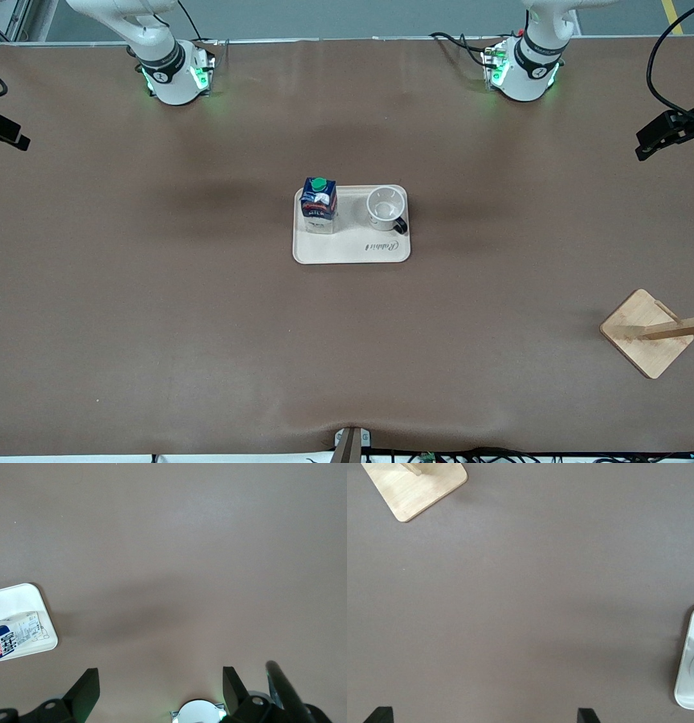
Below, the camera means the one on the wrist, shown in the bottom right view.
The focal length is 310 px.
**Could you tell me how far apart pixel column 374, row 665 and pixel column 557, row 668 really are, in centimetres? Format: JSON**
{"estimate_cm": 38.6}

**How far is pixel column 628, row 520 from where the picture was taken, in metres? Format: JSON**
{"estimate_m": 0.603}

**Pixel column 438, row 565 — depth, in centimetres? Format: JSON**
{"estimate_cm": 61.5}

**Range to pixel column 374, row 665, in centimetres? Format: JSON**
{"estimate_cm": 63.9}

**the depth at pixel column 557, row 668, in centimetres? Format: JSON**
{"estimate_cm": 63.6}

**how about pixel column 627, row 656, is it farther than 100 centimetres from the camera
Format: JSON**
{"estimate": false}

